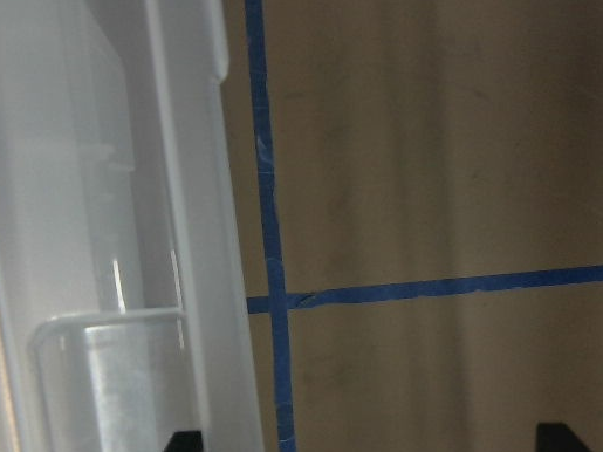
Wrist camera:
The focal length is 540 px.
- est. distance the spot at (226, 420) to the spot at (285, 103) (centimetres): 18.2
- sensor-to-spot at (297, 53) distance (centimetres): 31.5
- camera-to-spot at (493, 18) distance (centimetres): 31.9
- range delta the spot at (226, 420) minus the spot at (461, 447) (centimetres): -12.8
